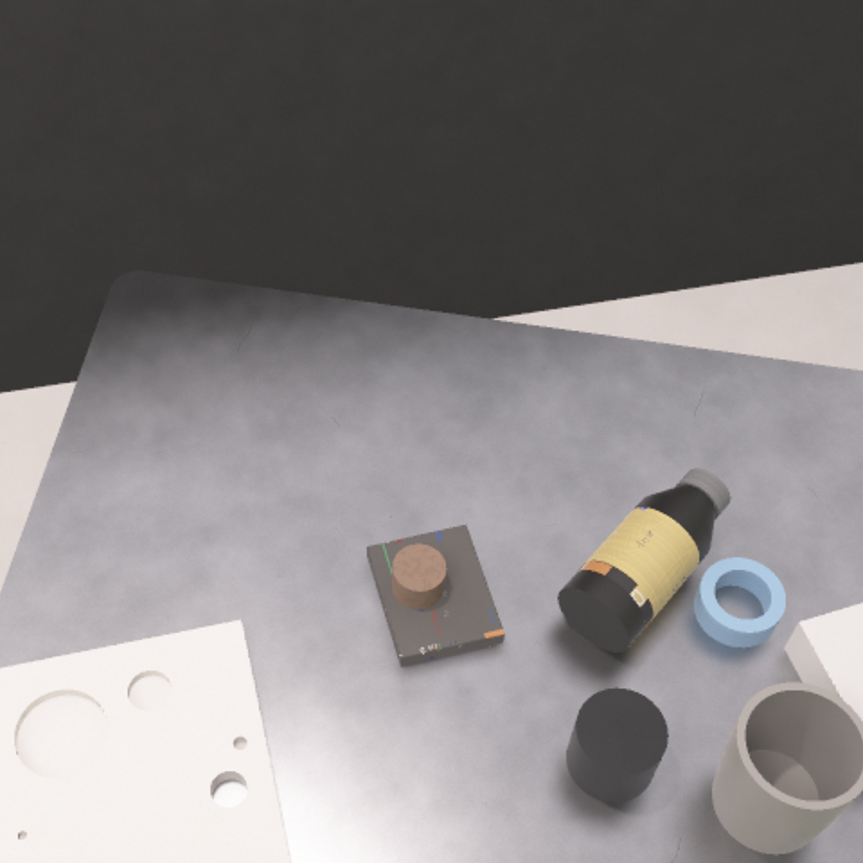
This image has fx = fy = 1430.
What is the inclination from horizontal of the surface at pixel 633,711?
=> 0 deg
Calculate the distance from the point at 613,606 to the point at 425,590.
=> 10.3 cm
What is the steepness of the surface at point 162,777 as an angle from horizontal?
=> 0 deg
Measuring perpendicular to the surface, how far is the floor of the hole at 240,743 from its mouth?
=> 0.7 cm
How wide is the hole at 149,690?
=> 2.4 cm
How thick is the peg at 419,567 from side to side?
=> 3.0 cm
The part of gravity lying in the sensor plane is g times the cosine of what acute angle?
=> 55 deg
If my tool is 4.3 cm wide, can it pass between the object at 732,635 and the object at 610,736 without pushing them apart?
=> Yes
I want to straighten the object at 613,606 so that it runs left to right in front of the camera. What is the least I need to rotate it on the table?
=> 51 deg
